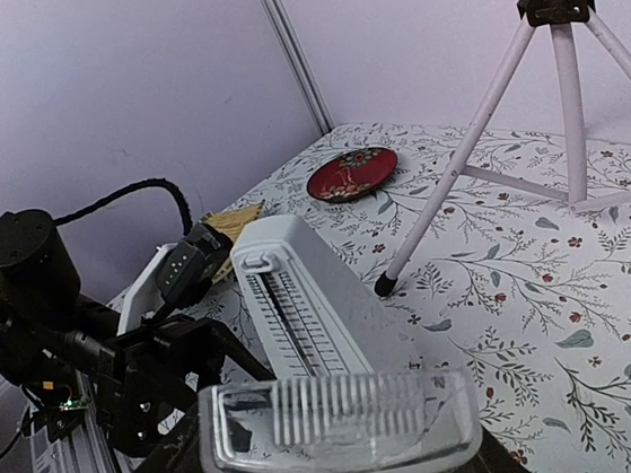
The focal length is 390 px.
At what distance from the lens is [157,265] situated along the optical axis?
226mm

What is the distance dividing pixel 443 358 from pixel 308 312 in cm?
17.9

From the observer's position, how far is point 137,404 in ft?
0.622

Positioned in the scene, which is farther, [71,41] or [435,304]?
[71,41]

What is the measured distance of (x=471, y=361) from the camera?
0.301 metres

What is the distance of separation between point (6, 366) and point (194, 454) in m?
0.517

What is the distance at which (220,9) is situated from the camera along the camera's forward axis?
0.704 m

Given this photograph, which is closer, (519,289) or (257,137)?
(519,289)

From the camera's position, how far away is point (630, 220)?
326 mm

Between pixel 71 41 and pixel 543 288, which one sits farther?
pixel 71 41

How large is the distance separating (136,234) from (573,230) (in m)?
0.740

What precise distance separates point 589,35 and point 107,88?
0.796m

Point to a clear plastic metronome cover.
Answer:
(338, 423)

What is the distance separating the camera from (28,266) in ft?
0.632

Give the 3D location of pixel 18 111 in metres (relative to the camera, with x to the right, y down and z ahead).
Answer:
(-0.535, -0.219, 0.523)

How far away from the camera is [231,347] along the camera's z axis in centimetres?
27.9

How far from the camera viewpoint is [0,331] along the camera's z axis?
234 millimetres

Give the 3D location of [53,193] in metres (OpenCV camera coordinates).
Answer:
(-0.487, -0.076, 0.599)
